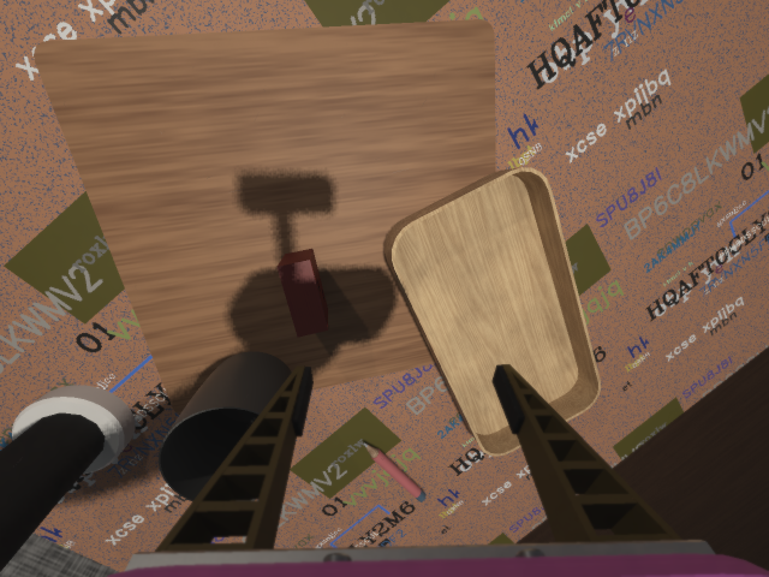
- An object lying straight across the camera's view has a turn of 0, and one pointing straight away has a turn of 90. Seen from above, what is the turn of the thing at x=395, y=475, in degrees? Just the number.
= 53
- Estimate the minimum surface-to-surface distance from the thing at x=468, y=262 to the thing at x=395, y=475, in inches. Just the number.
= 4
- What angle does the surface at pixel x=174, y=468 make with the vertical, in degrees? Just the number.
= 0
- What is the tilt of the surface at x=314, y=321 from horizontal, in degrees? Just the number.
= 0
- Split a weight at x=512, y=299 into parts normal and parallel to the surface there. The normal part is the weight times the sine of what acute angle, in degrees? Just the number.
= 90
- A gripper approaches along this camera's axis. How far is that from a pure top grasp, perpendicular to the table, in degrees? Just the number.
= 20
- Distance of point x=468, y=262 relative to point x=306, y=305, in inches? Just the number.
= 7
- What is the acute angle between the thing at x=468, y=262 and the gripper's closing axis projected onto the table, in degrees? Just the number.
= 64
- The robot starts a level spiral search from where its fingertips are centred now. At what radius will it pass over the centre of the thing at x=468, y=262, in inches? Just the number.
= 7
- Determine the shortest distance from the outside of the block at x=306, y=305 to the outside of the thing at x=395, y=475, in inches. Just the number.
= 7
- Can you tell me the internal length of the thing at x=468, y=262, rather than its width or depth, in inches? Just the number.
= 12
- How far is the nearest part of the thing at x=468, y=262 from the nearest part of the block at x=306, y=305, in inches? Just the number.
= 3
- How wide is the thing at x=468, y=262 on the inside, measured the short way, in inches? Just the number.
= 6
